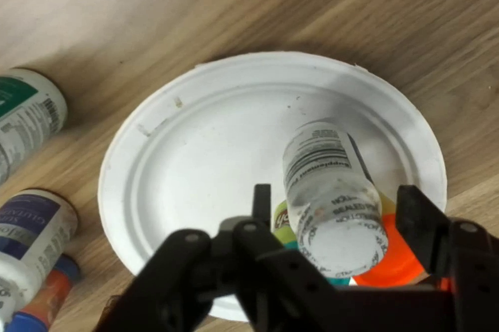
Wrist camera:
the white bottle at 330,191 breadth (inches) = 1.7
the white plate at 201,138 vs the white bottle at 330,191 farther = white plate
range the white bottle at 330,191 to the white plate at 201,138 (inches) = 3.5
